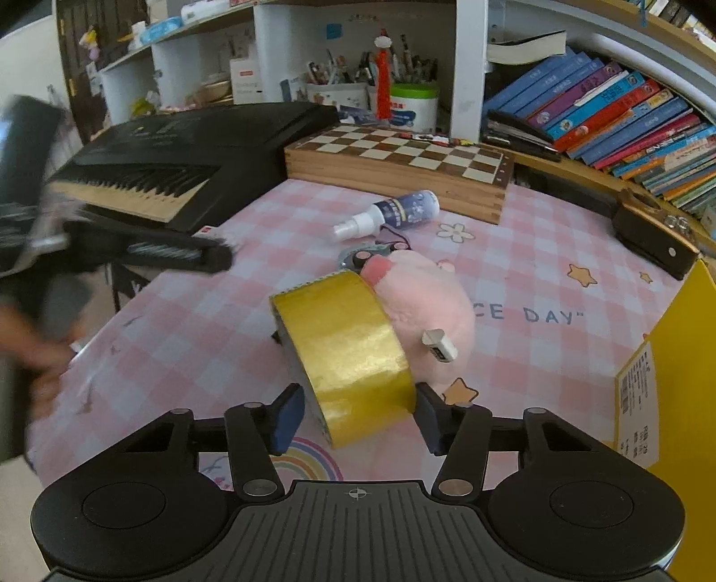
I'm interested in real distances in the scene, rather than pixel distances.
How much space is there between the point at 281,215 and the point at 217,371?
0.676 ft

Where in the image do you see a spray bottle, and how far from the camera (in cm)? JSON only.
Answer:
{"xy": [389, 213], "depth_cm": 30.0}

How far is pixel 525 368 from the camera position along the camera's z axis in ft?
0.692

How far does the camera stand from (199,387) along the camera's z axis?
20.5cm

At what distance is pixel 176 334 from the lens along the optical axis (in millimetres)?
238

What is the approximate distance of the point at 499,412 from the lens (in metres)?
0.189

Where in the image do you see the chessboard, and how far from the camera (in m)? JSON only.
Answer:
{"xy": [403, 157], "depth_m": 0.358}

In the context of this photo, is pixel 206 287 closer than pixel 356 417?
No

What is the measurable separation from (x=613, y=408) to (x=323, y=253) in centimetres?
27.6

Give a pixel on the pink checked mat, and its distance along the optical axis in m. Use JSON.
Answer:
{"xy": [202, 314], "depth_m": 0.253}

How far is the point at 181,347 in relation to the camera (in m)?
0.229

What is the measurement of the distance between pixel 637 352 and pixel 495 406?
11.4cm

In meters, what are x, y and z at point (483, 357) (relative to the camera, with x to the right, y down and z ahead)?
(0.086, 0.033, 0.220)

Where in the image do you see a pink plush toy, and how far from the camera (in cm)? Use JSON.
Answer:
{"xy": [425, 305], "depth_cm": 14.6}

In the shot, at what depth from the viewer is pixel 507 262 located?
293 mm

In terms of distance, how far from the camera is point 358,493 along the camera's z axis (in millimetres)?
54

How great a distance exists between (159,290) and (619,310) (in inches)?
17.15

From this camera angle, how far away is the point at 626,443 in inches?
5.75

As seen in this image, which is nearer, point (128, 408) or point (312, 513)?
point (312, 513)

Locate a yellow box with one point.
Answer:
[671, 381]

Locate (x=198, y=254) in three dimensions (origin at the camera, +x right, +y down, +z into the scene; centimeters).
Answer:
(-7.8, -2.7, 14.7)

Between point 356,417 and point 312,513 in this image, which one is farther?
point 356,417

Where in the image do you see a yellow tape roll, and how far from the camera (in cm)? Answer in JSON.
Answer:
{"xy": [345, 354], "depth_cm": 13.2}
